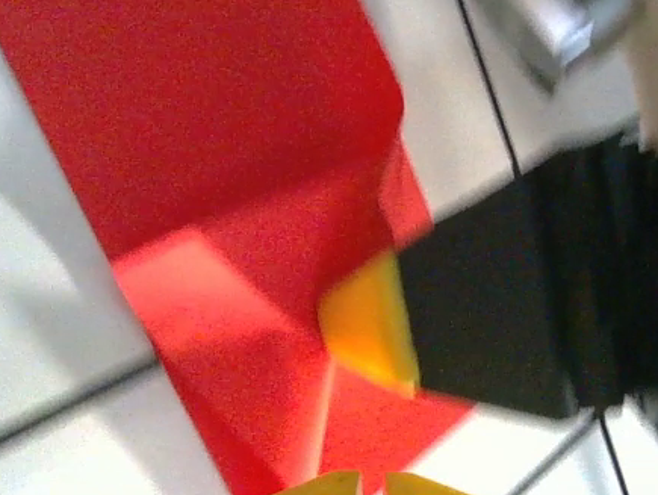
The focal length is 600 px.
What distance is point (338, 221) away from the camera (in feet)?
0.579

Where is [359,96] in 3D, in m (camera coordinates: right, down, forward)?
(0.010, -0.046, 0.187)

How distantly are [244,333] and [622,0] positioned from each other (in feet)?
0.393

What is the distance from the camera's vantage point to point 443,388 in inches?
5.34

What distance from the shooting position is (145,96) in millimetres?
154

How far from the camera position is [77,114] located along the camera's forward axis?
14.5cm

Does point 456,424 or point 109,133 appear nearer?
point 109,133

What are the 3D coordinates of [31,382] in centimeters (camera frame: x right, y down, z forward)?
(-6.6, 3.0, 13.4)

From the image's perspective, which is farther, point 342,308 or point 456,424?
point 456,424

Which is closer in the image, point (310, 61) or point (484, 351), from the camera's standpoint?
point (484, 351)

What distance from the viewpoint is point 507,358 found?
0.130 m

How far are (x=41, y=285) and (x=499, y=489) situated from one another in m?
0.157

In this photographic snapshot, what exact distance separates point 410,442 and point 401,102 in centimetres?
10.8

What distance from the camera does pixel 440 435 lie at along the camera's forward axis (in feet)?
0.617

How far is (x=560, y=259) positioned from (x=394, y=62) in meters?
0.095

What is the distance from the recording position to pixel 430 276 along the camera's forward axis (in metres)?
0.137

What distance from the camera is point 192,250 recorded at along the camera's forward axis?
5.88 inches

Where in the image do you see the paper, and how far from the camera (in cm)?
(215, 114), 16.3 cm
